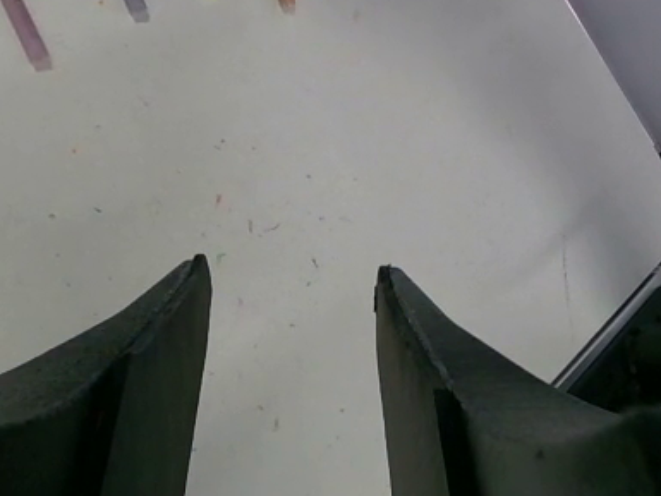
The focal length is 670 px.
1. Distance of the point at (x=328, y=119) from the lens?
0.501 metres.
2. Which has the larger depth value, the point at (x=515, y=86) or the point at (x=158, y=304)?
The point at (x=515, y=86).
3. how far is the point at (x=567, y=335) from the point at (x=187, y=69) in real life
0.376 metres.
